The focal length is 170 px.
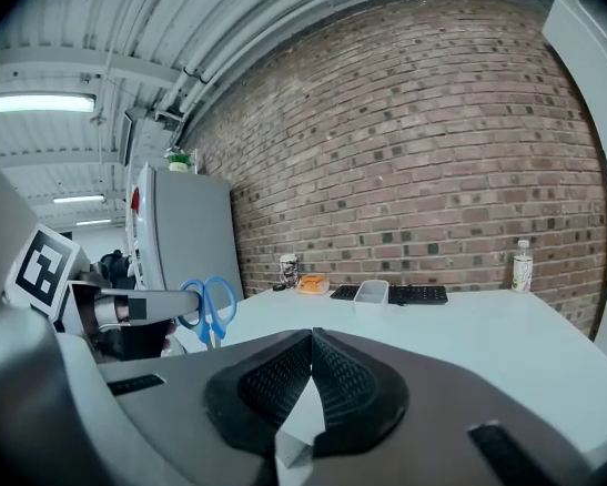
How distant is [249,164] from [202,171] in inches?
29.89

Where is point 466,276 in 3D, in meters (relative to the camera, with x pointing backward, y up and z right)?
(-0.468, -0.126, 0.615)

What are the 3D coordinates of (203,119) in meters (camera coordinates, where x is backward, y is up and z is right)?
(-1.431, 1.323, -1.081)

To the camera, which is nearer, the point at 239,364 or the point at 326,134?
the point at 239,364

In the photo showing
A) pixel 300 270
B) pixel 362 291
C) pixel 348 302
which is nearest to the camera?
pixel 362 291

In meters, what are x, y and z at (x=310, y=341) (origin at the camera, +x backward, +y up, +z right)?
(-0.097, -0.063, 0.004)

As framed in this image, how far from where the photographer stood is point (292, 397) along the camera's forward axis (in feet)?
0.26

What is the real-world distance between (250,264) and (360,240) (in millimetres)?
778

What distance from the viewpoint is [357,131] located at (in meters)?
0.65

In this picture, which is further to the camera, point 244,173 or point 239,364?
point 244,173

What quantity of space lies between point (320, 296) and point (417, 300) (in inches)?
15.51

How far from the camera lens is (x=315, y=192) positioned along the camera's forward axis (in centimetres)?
80.0

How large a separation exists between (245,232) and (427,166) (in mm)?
1089

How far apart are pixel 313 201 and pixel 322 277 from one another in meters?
0.38

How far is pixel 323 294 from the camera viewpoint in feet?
2.39

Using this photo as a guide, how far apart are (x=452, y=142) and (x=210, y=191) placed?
1.26 meters

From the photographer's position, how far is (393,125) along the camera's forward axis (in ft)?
1.83

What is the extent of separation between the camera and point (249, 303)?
754mm

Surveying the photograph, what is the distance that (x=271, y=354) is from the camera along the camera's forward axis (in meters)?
0.07

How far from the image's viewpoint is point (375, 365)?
0.06 m

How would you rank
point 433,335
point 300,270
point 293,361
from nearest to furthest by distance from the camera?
1. point 293,361
2. point 433,335
3. point 300,270

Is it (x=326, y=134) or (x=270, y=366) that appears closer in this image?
(x=270, y=366)

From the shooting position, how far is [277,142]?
89.7cm
